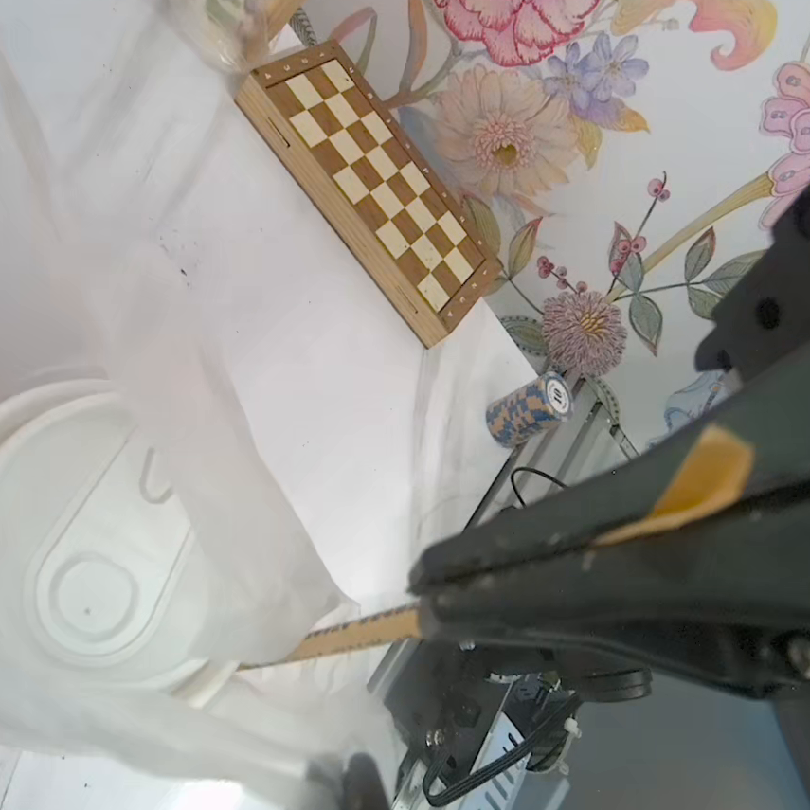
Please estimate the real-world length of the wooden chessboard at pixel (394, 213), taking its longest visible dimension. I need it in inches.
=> 9.4 in
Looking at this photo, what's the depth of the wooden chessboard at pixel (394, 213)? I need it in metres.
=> 0.520 m
